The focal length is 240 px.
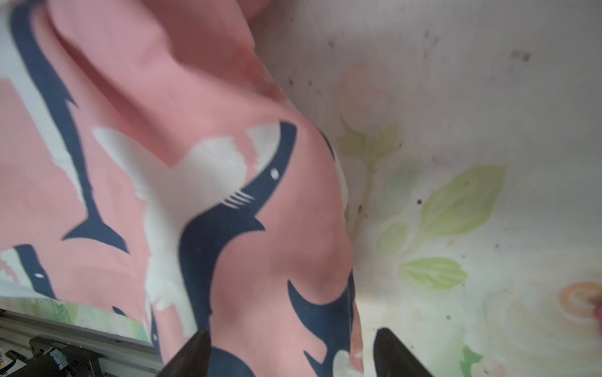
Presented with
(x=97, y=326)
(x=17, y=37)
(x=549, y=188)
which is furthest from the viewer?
(x=97, y=326)

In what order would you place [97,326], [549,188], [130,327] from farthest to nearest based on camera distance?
[97,326] > [130,327] > [549,188]

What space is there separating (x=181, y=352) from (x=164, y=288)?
0.130 feet

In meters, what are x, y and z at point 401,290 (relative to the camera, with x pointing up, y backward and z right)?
(-0.068, -0.164, 0.071)

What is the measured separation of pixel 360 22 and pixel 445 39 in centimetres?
4.9

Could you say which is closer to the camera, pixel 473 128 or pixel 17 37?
pixel 17 37

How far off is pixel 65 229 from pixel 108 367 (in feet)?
1.093

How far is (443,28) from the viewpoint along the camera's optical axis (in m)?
0.141

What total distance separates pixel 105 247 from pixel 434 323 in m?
0.218

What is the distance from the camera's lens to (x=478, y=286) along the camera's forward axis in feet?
0.484

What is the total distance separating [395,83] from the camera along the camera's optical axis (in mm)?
152

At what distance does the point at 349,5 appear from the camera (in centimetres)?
15.7

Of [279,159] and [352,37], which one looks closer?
[279,159]

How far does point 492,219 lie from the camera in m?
0.142

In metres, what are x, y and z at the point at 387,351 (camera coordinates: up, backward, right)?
(-0.052, -0.077, 0.029)

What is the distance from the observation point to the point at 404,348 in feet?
0.250

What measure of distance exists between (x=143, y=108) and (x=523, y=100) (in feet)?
0.606

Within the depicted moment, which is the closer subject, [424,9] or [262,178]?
[262,178]

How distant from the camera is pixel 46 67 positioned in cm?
9.0

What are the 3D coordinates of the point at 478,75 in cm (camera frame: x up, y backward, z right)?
(5.8, -13.8, 9.8)

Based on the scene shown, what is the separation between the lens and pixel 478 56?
137 mm

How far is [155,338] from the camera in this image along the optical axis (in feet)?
0.361
